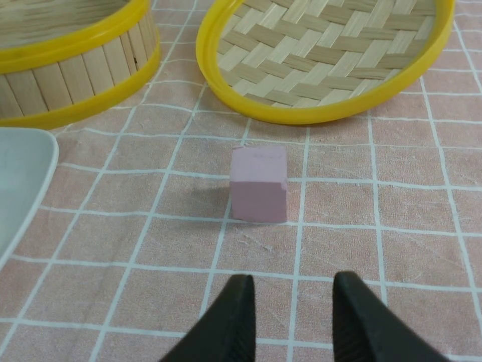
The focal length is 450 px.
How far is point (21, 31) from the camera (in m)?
0.431
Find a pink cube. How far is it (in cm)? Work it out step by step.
Position in the image: (259, 183)
Endpoints: (258, 146), (258, 221)
Size in pixels = 221 - 146 = 75 px
True size: about 4.7 cm
Distance = focal length * true size / size in pixels = 450 * 4.7 / 75 = 28.2 cm
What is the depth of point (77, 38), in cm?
34.1
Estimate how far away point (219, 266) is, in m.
0.266
